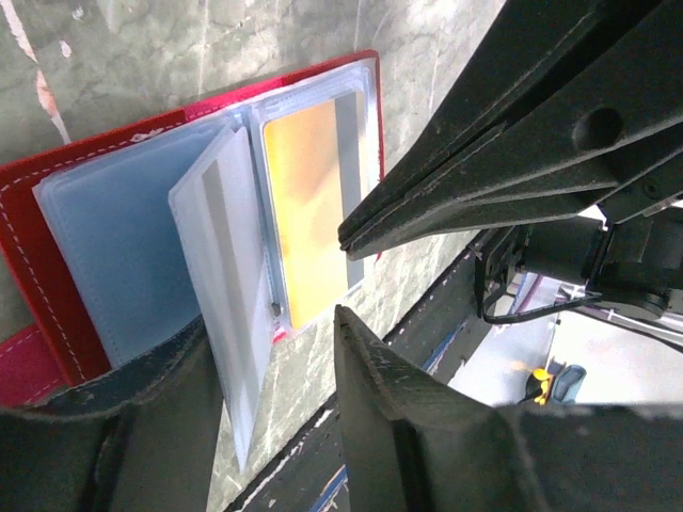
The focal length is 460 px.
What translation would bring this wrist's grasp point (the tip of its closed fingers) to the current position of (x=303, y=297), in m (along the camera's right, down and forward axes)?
(0.004, -0.002, 0.037)

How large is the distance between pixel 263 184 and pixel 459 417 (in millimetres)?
107

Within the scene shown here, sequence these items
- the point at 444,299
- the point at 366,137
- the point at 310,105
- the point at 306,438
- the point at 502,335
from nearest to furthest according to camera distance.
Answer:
the point at 310,105 < the point at 366,137 < the point at 306,438 < the point at 444,299 < the point at 502,335

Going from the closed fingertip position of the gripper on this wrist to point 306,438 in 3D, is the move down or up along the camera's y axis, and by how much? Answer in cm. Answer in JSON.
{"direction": "down", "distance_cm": 8.0}

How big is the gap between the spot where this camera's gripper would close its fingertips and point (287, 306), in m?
0.032

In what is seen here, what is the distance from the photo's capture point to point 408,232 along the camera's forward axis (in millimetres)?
144

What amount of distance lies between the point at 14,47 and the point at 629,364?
43.83 inches

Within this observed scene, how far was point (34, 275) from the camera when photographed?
0.106 m

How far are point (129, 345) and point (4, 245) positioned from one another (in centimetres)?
4.3

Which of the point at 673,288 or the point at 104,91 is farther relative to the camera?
the point at 673,288

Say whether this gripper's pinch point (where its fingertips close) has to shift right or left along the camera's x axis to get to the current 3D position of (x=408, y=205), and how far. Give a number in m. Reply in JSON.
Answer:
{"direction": "right", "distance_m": 0.038}

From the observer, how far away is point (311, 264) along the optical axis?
0.601ft

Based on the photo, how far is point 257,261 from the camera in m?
0.155

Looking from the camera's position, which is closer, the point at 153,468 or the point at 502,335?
the point at 153,468

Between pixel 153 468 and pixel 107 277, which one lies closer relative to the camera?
pixel 153 468

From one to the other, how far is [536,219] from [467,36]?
0.542 feet

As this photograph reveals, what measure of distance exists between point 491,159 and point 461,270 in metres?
0.264

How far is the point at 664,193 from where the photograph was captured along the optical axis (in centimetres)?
13.1

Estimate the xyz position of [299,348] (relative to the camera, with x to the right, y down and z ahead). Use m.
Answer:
(-0.020, 0.044, 0.219)

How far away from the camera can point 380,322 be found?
28.1 cm

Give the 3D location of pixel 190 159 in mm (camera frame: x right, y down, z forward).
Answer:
(-43, -27, 127)

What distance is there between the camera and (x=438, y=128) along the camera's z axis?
0.122 meters

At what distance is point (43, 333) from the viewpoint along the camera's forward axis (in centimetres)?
11.1

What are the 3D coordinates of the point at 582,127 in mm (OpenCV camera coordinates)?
(50, -27, 101)

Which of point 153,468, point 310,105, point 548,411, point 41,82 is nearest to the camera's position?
point 548,411

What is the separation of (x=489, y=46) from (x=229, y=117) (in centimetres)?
7.5

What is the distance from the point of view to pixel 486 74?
11.2 centimetres
